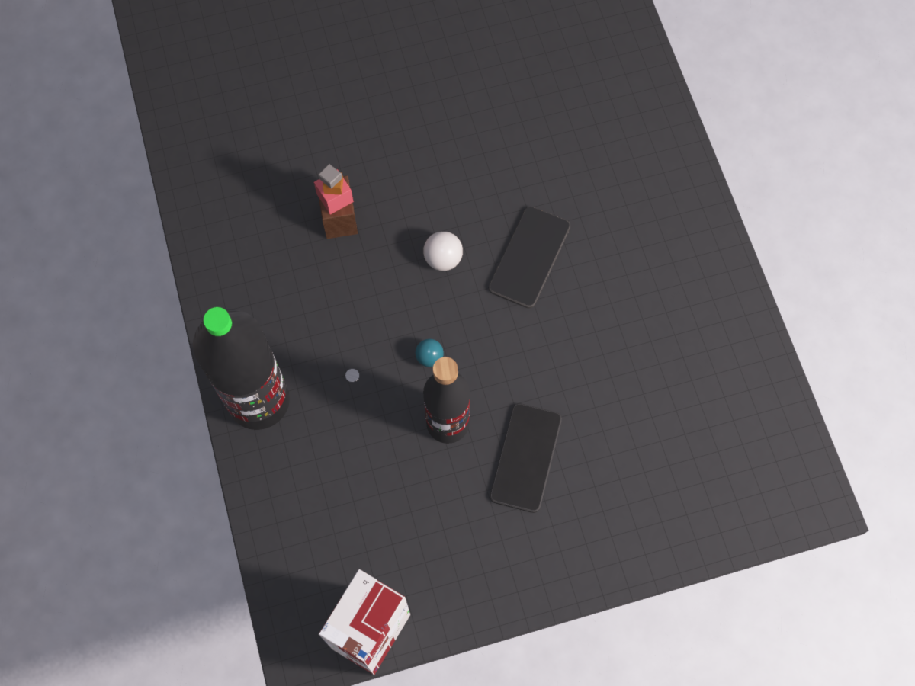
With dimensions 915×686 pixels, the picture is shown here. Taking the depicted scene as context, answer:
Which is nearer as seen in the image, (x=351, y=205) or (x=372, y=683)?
(x=351, y=205)

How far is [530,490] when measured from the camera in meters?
1.671

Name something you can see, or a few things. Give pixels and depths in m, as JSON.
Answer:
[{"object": "phone", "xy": [529, 257], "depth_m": 1.791}, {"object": "ball", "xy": [443, 251], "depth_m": 1.745}]

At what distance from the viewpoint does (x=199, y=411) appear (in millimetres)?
2354

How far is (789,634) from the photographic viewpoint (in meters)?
2.202

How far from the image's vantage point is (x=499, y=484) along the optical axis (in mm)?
1674

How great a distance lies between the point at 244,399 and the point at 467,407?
0.289 metres

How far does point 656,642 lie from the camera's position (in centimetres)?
219.9

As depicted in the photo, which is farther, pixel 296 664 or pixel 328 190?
pixel 328 190

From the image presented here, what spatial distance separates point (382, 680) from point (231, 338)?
37.43 inches

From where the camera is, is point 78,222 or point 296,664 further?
point 78,222

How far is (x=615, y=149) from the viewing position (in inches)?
73.29

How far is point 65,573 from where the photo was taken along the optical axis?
2.248m

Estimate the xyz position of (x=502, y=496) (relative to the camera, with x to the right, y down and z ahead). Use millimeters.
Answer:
(61, 209, 1668)

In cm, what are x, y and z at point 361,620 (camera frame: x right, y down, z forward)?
(-11.5, 33.1, 146.3)

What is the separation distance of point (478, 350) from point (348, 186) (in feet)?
0.989

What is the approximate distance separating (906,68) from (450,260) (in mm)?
1374

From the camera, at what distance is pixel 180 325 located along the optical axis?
7.926 feet
